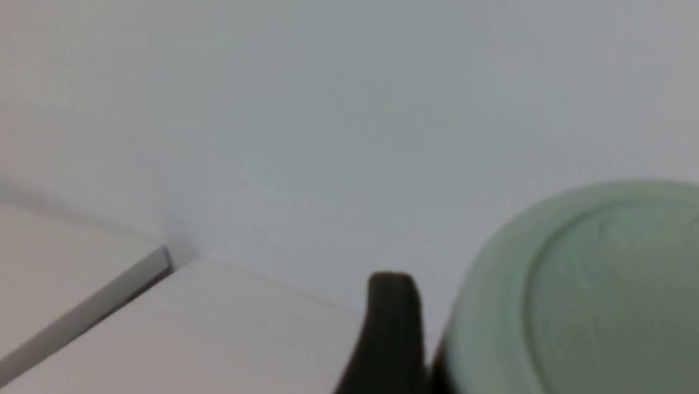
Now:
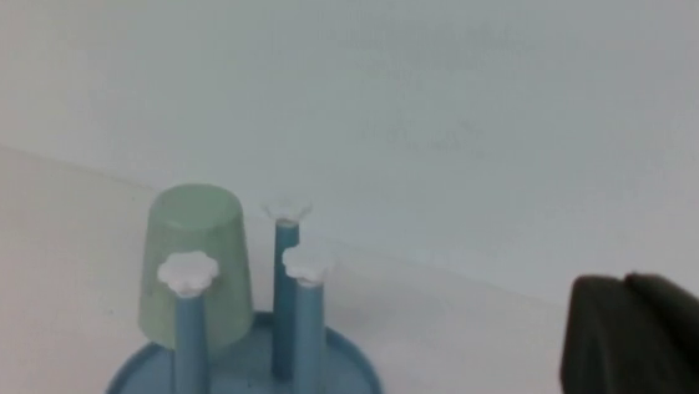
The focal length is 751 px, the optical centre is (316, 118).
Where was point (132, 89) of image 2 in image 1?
[344, 236]
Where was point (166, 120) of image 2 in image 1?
[382, 270]
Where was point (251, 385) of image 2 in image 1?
out of view
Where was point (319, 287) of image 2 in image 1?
out of view
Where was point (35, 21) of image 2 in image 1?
[246, 168]
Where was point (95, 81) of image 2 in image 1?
[307, 226]
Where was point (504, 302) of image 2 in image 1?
out of view
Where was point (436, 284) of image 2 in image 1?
out of view
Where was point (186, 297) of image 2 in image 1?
out of view
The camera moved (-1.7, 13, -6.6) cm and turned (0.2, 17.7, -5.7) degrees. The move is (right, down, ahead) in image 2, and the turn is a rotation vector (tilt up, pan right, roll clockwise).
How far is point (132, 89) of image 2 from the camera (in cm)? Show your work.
Same point in image 1: (344, 236)
Lens distortion: small
Corrected for the turn = (344, 236) rotated by (-0.2, -17.7, 5.7) degrees = (94, 234)
Parallax in y = 234 − 89 = 145 px
Pixels from centre = 234 − 118 = 116 px
Depth = (focal length × move down − pixels from centre × move ahead) / parallax = (751 × 13 − 116 × (-6.6)) / 145 = (9763 − (-765.6)) / 145 = 10528.6 / 145 = 72.6 cm
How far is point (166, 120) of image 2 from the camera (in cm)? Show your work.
Same point in image 1: (382, 270)
Lens distortion: small
Corrected for the turn = (382, 270) rotated by (-0.2, -17.7, 5.7) degrees = (131, 271)
Parallax in y = 271 − 120 = 151 px
Pixels from centre = 271 − 118 = 153 px
Depth = (focal length × move down − pixels from centre × move ahead) / parallax = (751 × 13 − 153 × (-6.6)) / 151 = (9763 − (-1009.8)) / 151 = 10772.8 / 151 = 71.3 cm
